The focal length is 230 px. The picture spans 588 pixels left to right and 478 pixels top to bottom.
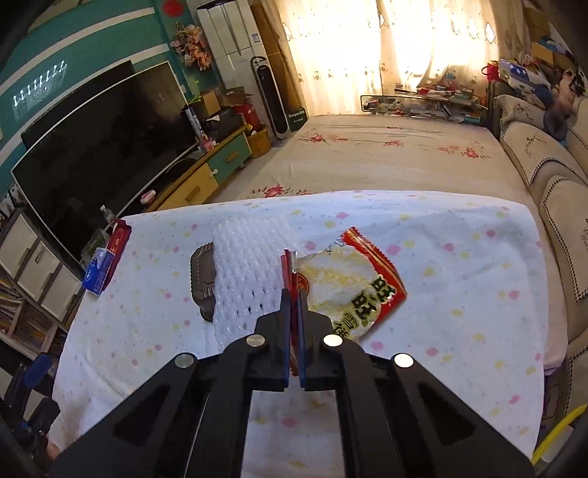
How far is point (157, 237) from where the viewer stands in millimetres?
272

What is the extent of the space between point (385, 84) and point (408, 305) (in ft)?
8.227

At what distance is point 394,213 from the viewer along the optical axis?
0.604 ft

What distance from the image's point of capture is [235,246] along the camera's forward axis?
0.540 ft

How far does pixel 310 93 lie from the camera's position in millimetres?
2149

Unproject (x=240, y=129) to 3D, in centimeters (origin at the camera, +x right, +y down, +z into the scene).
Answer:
(-45.4, -96.8, 177.3)

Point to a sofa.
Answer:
(551, 206)

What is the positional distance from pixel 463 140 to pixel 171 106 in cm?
228.0

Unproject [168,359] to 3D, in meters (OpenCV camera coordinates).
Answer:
(-0.115, 0.110, 0.166)

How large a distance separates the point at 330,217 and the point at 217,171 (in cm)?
165.8

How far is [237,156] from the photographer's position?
1.801 m

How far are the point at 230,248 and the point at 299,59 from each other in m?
2.621

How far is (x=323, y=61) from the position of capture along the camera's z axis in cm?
182.8

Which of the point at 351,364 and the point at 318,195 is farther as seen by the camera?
the point at 318,195

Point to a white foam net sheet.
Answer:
(246,272)

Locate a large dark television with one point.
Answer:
(103, 161)

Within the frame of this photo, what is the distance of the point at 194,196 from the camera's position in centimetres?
151.3

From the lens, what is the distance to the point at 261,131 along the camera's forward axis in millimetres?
1986

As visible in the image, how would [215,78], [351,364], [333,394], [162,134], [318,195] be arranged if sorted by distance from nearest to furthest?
[351,364] → [333,394] → [318,195] → [162,134] → [215,78]

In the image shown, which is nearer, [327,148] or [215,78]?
[327,148]
